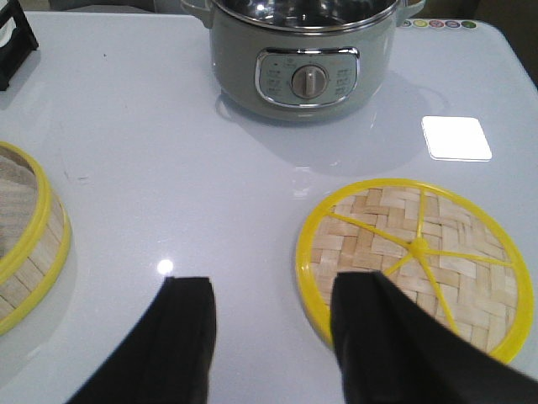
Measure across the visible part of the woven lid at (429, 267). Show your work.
True span ~ 21.8 cm
Edges: (297, 253), (529, 278)
Span in the image = sqrt((529 - 297)**2 + (278 - 253)**2) = 233 px
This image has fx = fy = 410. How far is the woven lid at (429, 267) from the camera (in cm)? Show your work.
Depth = focal length * true span / span in the image = 410 * 21.8 / 233 = 38.4 cm
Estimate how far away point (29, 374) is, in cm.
35.2
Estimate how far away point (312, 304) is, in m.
0.374
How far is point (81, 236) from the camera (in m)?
0.441
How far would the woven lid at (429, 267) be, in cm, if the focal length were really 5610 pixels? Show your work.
Depth = focal length * true span / span in the image = 5610 * 21.8 / 233 = 524.9 cm
